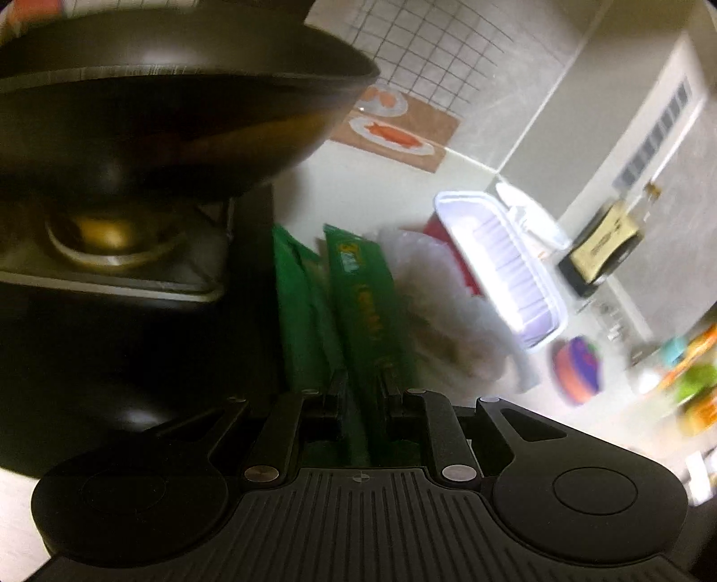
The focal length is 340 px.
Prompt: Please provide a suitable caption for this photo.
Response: A dark wok rests over a stove burner beside a kitchen counter holding green packets, a pale tray and a bottle.

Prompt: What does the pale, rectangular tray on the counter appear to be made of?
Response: Thin plastic or foam

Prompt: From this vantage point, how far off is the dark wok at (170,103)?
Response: 8.3 cm

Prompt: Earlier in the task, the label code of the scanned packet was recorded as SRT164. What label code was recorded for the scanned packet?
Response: The label code recorded for the scanned packet was SRT164.

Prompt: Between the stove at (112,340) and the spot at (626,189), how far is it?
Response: 74.8 cm

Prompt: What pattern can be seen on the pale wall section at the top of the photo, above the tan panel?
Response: It has a grid of small squares marked out by dark lines.

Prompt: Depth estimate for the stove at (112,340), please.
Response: 16.2 cm

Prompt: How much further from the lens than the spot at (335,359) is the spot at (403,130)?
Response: 30.9 cm

